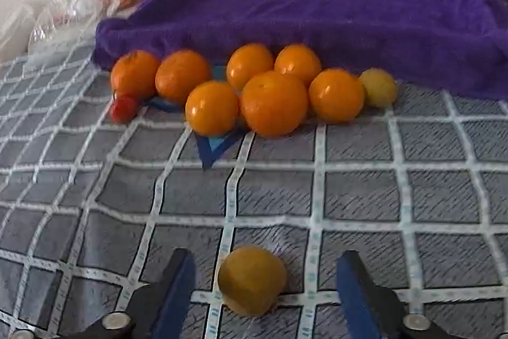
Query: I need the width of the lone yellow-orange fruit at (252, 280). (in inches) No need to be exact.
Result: 1 in
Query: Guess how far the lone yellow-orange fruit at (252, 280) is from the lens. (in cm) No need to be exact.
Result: 12 cm
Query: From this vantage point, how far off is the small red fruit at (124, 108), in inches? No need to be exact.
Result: 9 in
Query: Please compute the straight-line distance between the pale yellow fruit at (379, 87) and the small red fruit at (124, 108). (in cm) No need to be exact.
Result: 17 cm
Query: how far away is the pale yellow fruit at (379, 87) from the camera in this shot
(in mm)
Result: 187 mm
